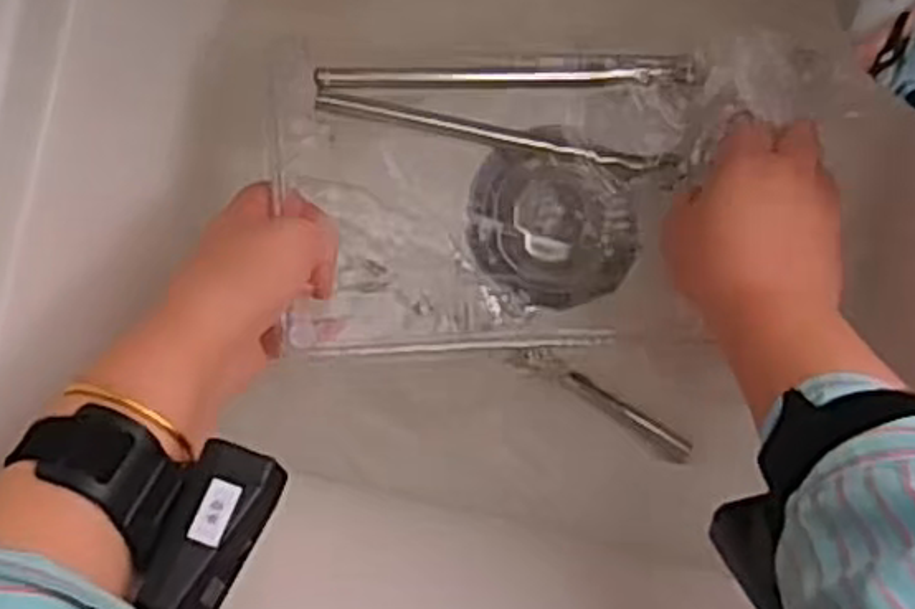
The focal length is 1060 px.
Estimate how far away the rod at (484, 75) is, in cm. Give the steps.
Edges: (313, 80), (700, 68)
True size: about 21.7 cm
Apparent size = sqrt((700 - 313)^2 + (80 - 68)^2) = 387 px
Distance = focal length * true size / apparent size = 1060 * 21.7 / 387 = 59.4 cm
